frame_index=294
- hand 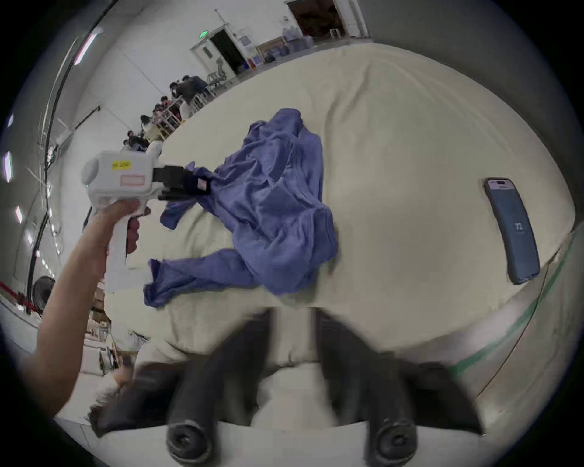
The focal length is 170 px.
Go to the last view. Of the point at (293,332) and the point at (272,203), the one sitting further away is the point at (272,203).
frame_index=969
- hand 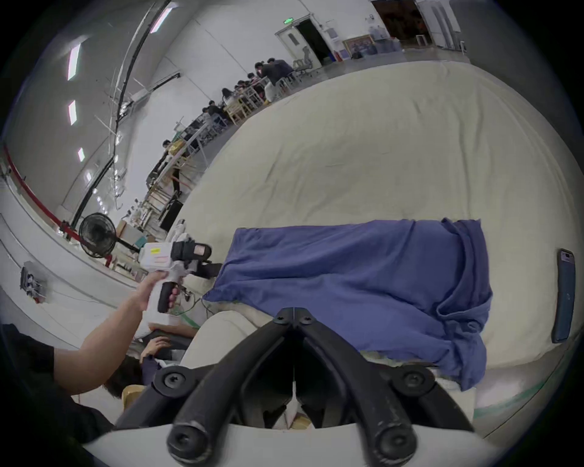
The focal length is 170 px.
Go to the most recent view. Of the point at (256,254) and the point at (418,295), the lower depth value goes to the point at (418,295).
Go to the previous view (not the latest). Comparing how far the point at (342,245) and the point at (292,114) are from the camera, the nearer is the point at (342,245).
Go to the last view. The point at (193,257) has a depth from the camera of 334 mm.
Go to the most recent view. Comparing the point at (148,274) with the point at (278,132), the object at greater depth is the point at (278,132).
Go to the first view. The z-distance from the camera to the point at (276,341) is 177 mm.
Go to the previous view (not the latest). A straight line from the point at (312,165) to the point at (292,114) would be 147 mm long.
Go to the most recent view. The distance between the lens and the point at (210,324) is 284 mm.
